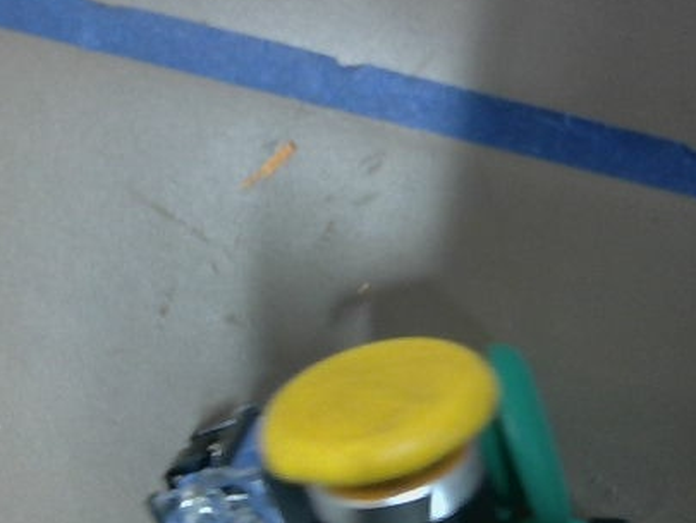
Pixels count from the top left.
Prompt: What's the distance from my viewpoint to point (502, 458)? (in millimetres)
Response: Around 141 millimetres.

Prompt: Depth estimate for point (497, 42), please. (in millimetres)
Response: Depth: 156 millimetres.

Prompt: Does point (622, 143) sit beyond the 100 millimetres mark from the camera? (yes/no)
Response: yes

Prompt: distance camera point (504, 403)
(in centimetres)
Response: Somewhere near 14.1 centimetres.

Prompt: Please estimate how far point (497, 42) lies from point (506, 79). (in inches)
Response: It's about 0.3 inches.

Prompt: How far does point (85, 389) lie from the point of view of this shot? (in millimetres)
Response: Approximately 183 millimetres.

